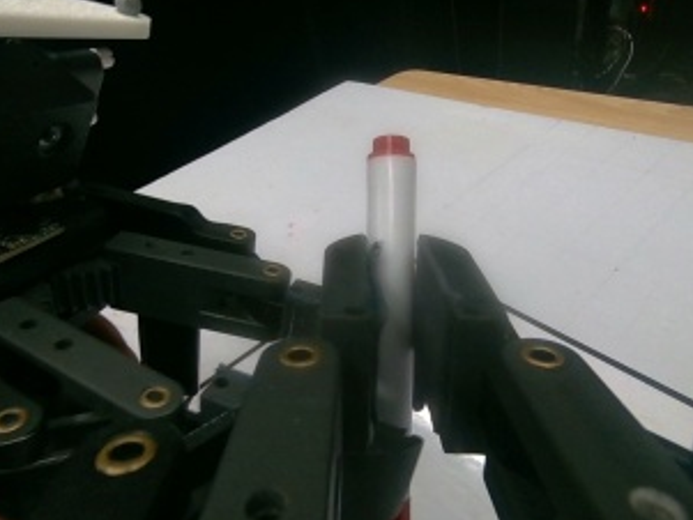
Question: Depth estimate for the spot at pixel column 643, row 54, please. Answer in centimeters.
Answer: around 166.7 cm

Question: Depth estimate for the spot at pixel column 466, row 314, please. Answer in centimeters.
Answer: around 7.2 cm

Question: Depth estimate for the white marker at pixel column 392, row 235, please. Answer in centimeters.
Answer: around 9.6 cm

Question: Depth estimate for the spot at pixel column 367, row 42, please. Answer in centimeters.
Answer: around 147.3 cm

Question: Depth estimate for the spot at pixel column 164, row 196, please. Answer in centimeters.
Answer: around 45.7 cm

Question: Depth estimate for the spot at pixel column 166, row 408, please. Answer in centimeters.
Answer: around 7.7 cm

